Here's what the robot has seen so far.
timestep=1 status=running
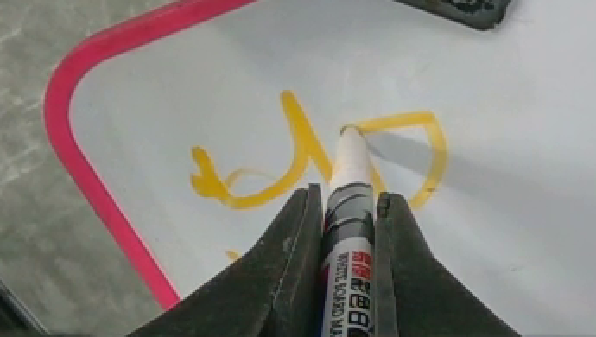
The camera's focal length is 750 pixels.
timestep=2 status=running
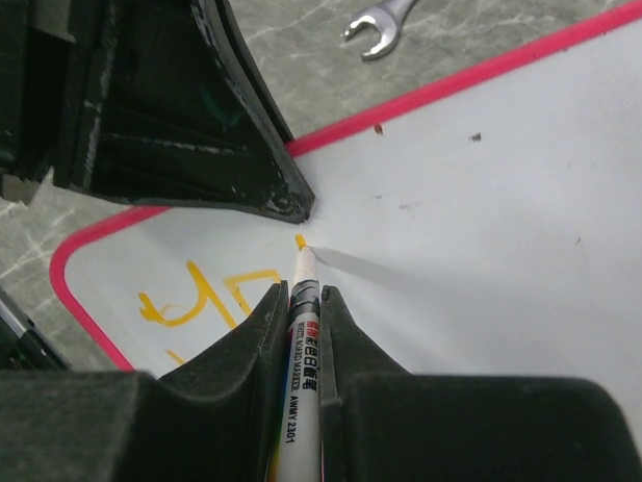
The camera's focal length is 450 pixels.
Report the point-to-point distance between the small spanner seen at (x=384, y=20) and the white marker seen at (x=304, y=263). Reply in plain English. Around 28.5 cm.
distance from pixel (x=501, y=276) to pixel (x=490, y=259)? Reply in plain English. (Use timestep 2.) It comes to 1.1 cm.
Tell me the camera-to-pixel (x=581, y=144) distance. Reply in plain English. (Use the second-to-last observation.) 19.4 cm.
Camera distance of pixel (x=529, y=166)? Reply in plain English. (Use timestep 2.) I'd estimate 17.8 cm.
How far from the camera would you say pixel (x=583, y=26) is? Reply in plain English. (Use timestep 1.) That's 17.0 cm.
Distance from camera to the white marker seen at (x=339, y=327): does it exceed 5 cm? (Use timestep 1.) yes
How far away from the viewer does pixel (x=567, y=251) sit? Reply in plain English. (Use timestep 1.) It's 22.1 cm away.
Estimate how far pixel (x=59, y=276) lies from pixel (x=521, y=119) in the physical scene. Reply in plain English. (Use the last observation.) Somewhere around 19.7 cm.
